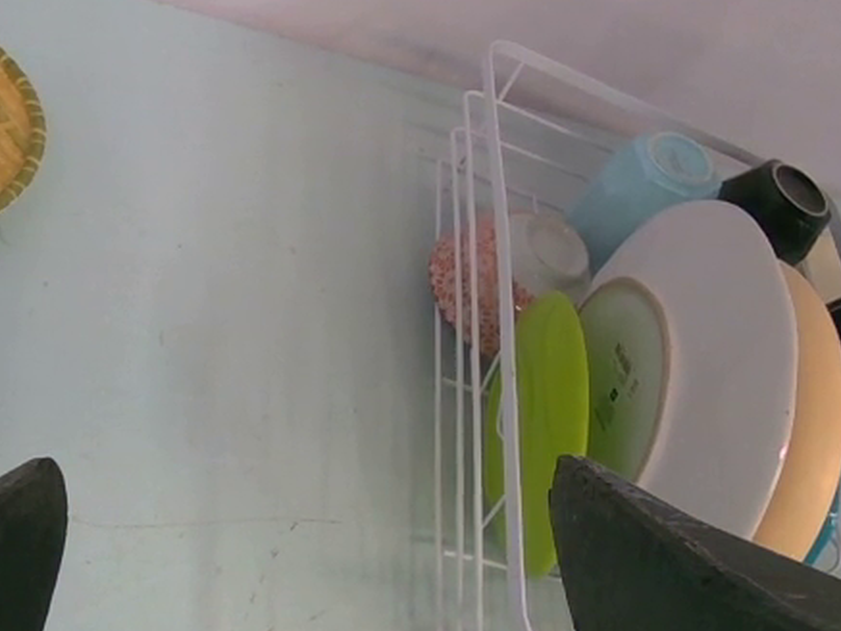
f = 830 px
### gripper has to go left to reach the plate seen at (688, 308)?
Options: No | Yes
No

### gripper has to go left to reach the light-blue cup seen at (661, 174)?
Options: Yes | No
No

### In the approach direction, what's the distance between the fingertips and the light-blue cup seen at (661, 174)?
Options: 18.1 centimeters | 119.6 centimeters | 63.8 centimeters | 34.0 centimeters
34.0 centimeters

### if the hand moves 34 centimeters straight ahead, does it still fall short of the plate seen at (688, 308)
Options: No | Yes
No

